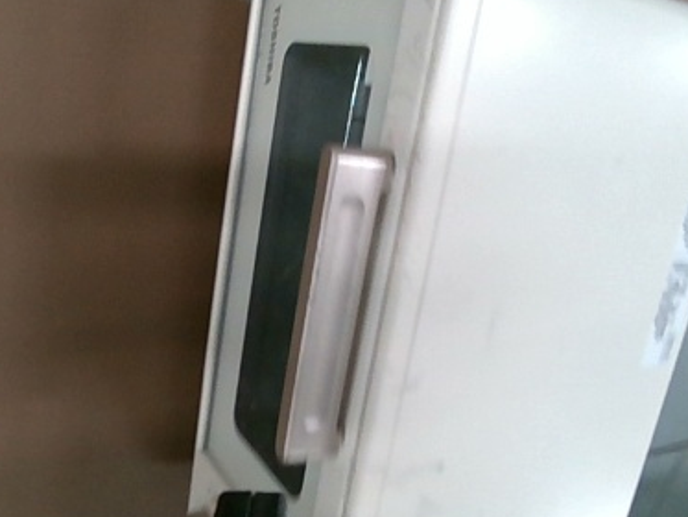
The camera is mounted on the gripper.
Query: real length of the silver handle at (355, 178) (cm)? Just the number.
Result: 13.3
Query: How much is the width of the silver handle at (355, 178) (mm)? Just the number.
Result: 25
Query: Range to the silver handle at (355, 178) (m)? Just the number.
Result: 0.277
